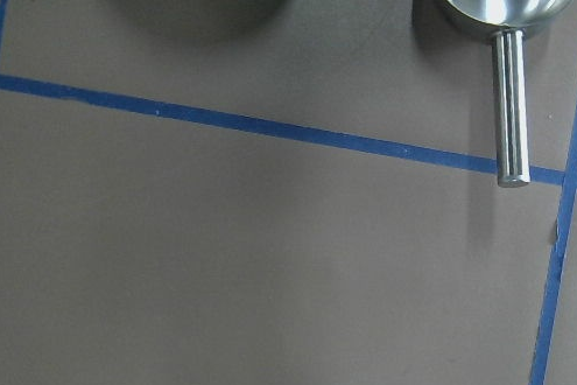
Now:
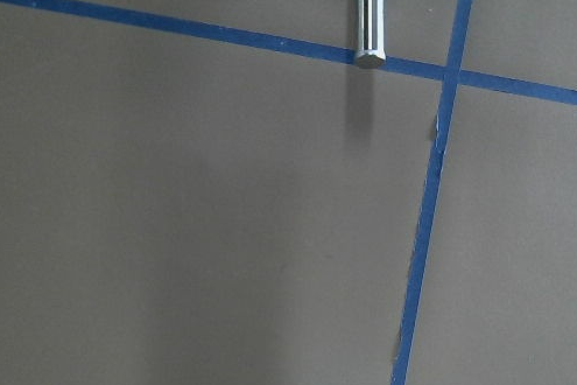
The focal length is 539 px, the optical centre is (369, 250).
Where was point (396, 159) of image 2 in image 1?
[518, 263]
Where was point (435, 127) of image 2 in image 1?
[555, 231]
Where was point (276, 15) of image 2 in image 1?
[400, 123]
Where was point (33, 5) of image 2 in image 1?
[156, 112]
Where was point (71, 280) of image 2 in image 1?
out of view
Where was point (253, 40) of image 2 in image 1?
[377, 147]
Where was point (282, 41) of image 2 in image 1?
[406, 148]
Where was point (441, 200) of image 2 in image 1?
[561, 302]
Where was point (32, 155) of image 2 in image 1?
[155, 264]
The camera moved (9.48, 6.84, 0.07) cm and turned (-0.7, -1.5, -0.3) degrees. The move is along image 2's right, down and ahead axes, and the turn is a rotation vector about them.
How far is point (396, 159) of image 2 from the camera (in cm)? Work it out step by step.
Same point in image 1: (518, 263)
Lens distortion: small
Corrected for the turn = (518, 263) rotated by (0.7, 1.5, 0.3) degrees = (533, 257)
Shift in x = 533 - 396 = 137 px
Pixels from centre = 533 - 369 = 164 px
Depth = (focal length * move right - pixels from centre * move ahead) / shift = (539 * 9.48 - 164 * 0.07) / 137 = (5109.72 - 11.48) / 137 = 5098.24 / 137 = 37.2 cm
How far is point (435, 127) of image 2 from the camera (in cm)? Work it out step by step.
Same point in image 1: (555, 231)
Lens distortion: small
Corrected for the turn = (555, 231) rotated by (0.7, 1.5, 0.3) degrees = (571, 225)
Shift in x = 571 - 435 = 136 px
Pixels from centre = 571 - 369 = 202 px
Depth = (focal length * move right - pixels from centre * move ahead) / shift = (539 * 9.48 - 202 * 0.07) / 136 = (5109.72 - 14.14) / 136 = 5095.58 / 136 = 37.5 cm
